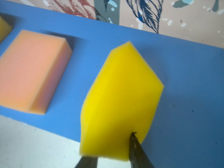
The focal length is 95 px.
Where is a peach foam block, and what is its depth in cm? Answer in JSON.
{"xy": [24, 73], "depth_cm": 11.6}
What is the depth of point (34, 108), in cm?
10.8
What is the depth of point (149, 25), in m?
0.308
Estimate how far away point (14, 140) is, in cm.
23.9
